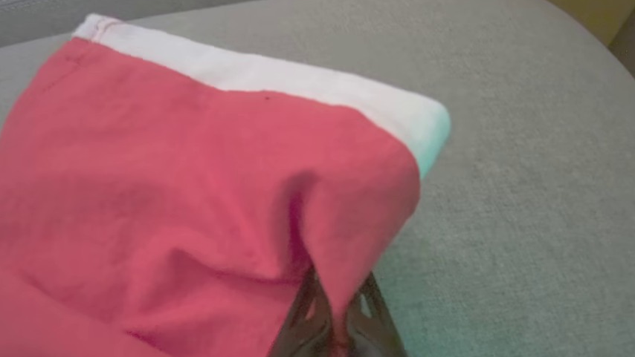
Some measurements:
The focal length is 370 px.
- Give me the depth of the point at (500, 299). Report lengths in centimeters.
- It's about 14.3 cm away.
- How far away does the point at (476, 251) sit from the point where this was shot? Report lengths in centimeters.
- Approximately 15.6 cm.
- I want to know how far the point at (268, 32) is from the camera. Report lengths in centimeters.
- About 26.7 cm from the camera.
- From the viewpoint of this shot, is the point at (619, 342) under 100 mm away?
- No.
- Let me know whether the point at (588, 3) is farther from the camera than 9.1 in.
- Yes.
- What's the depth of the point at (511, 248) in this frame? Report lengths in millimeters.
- Estimated at 157 mm.
